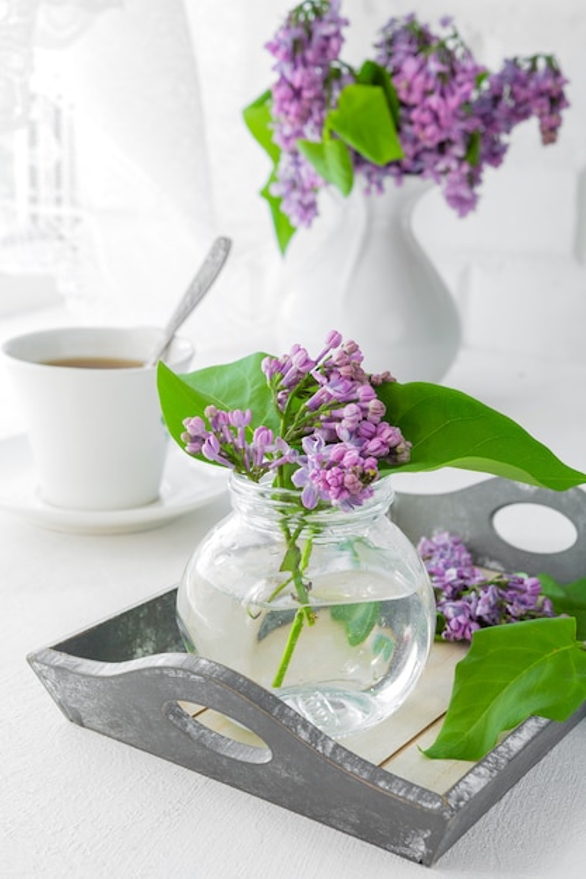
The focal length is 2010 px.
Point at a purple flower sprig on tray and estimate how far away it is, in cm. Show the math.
Location: (308, 427)
Opposite edges: (184, 441), (395, 427)
Size in pixels = sqrt((395 - 184)**2 + (441 - 427)**2) = 211 px
Actual size ~ 8.3 cm
Distance = focal length * actual size / size in pixels = 2010 * 8.3 / 211 = 79.1 cm
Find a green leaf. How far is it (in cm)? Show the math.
Location: (215, 393)
Opposite edges: (159, 398), (269, 388)
Size in pixels = sqrt((269 - 159)**2 + (398 - 388)**2) = 110 px
Actual size ~ 4.6 cm
Distance = focal length * actual size / size in pixels = 2010 * 4.6 / 110 = 84.1 cm
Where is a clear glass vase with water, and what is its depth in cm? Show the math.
Location: (312, 605)
Opposite edges: (208, 535), (419, 676)
Size in pixels = sqrt((419 - 208)**2 + (676 - 535)**2) = 254 px
Actual size ~ 10.3 cm
Distance = focal length * actual size / size in pixels = 2010 * 10.3 / 254 = 81.5 cm
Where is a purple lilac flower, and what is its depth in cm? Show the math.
Location: (427, 104)
Opposite edges: (273, 98), (562, 110)
Size in pixels = sqrt((562 - 273)**2 + (110 - 98)**2) = 289 px
Actual size ~ 18.3 cm
Distance = focal length * actual size / size in pixels = 2010 * 18.3 / 289 = 127.3 cm
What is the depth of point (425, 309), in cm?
133.1
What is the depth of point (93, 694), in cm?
81.7
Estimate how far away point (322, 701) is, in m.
0.821
